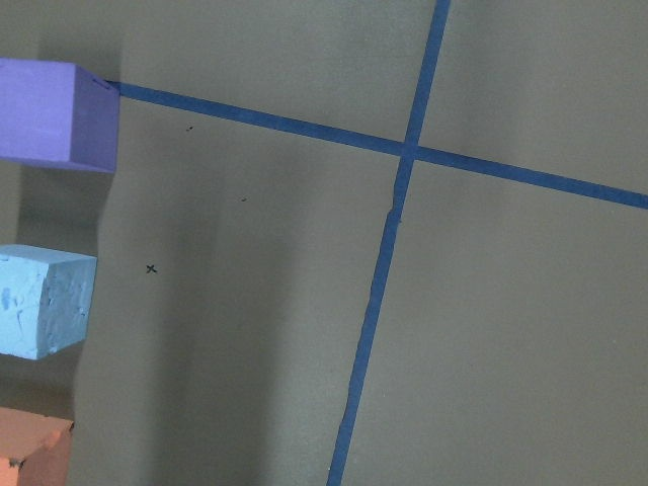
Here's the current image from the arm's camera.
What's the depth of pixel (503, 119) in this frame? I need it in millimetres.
335 millimetres from the camera.
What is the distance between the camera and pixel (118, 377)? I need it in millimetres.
Approximately 345 millimetres.
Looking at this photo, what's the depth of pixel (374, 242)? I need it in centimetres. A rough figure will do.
Close to 34 centimetres.
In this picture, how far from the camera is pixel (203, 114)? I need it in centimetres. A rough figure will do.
It's roughly 34 centimetres from the lens.
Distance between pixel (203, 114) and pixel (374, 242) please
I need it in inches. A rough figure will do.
Around 6 inches.
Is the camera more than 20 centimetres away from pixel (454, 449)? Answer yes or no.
Yes
